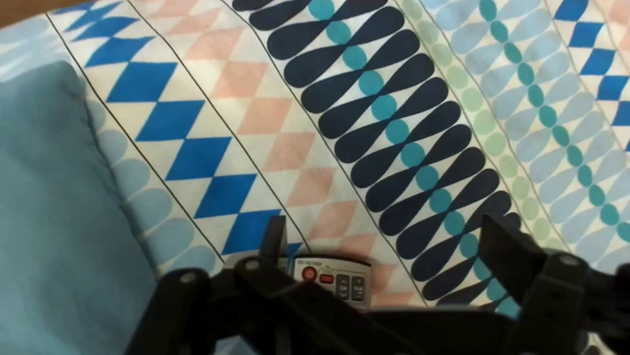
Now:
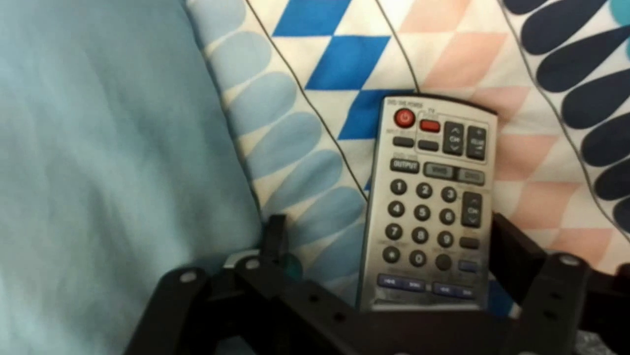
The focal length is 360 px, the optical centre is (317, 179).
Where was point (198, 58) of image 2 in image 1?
[141, 251]
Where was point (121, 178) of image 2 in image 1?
out of view
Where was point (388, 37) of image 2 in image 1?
[279, 210]
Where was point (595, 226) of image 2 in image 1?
hidden
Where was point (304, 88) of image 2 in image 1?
[222, 253]
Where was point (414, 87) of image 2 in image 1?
[302, 240]
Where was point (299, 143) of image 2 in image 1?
hidden
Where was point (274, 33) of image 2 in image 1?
[197, 216]
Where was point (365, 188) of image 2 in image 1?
hidden
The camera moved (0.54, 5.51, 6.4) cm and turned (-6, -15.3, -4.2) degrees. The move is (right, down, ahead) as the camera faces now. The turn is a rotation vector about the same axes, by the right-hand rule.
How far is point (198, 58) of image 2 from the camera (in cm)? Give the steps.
Match in image 1: (141, 251)
Lens distortion: small
Corrected for the turn = (141, 251) rotated by (6, 15.3, 4.2) degrees = (247, 199)
Parallax in y = 199 - 58 = 141 px
Pixels from centre = 199 - 179 = 20 px
Depth = (focal length × move down - pixels from centre × move ahead) / parallax = (360 × 5.51 - 20 × 6.4) / 141 = (1983.6 - 128) / 141 = 1855.6 / 141 = 13.2 cm
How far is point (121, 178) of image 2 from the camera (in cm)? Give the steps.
Match in image 1: out of view, so can't triangulate
Depth by eye ≈ 10.2 cm
